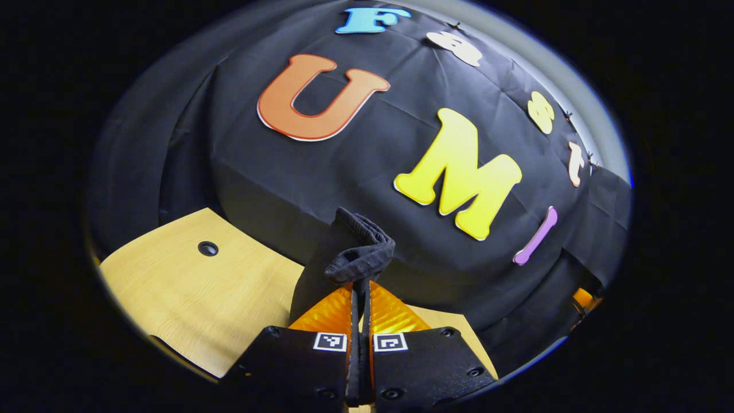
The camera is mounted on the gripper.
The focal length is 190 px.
[request] Would you say the spot at (x=319, y=105) lies more than 20 inches from where the camera is? Return a boolean.
[reply] False
[request] Camera distance of the spot at (x=270, y=111)? Answer in inches.
[reply] 14.2 inches.
[request] Let me know the depth of the spot at (x=514, y=232). Answer in inches.
[reply] 18.8 inches.
[request] Compute the norm of the vector from the spot at (x=319, y=105) to the spot at (x=514, y=232). Answer in inches.
[reply] 29.1 inches.
[request] In terms of distance from the camera, by what margin does the spot at (x=445, y=87) exceed the spot at (x=341, y=302)? Answer in inches.
[reply] 9.9 inches.
[request] camera to the spot at (x=424, y=190) distance pls
Answer in inches.
[reply] 17.2 inches.
[request] How much distance lies between the spot at (x=341, y=302) and the spot at (x=424, y=190), point to point? Answer in inches.
[reply] 15.3 inches.
